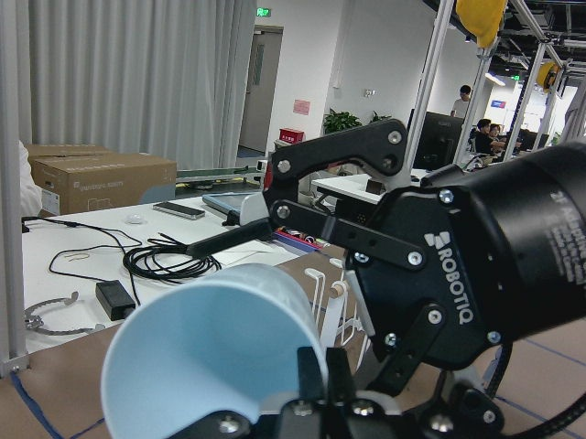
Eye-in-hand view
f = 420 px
Euclidean distance the surface at (406, 210) to the surface at (305, 159): 1.9 in
depth at the surface at (330, 240): 6.9 in
the surface at (79, 321) distance from lens: 30.3 in
farther-by the surface at (54, 270) vs the surface at (406, 210): 29.6 in
farther one between the surface at (239, 337) and the surface at (321, 412): the surface at (239, 337)
depth at the surface at (305, 159): 7.1 in
